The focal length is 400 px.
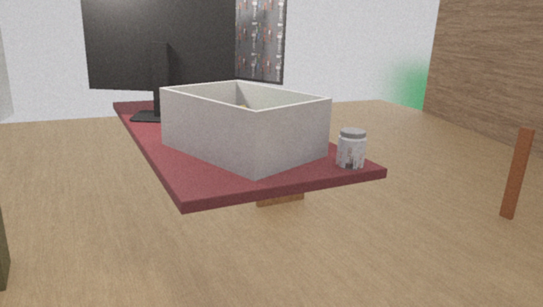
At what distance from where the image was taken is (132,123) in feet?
4.716

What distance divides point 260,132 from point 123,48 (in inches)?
31.17

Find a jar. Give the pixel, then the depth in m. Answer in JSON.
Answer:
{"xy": [351, 148], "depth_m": 1.045}

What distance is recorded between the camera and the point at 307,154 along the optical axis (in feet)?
3.622

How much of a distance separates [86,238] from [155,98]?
1329 millimetres

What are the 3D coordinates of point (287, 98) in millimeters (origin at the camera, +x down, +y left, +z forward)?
(-169, -48, 1229)

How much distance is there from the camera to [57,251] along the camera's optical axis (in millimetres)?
2246

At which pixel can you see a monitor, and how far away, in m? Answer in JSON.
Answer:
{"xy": [158, 45], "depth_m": 1.428}

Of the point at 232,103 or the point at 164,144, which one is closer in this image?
the point at 164,144

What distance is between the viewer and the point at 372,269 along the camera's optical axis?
220.5cm

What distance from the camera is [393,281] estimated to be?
2113 mm

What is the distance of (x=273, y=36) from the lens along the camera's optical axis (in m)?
1.471

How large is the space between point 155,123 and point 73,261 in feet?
3.860

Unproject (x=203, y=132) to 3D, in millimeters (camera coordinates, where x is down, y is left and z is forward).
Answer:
(-57, 181, 1071)

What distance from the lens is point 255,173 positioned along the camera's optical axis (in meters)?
0.968

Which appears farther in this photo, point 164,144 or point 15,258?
point 15,258

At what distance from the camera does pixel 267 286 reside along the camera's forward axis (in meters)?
2.029

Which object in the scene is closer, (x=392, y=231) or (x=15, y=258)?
(x=15, y=258)

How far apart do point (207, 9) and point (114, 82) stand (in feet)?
1.438
